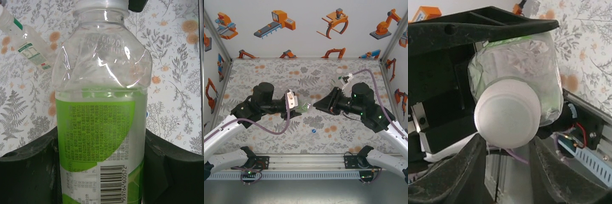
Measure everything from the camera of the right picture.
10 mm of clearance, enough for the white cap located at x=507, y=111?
nope

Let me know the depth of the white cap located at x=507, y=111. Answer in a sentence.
The depth of the white cap located at x=507, y=111 is 0.129 m.

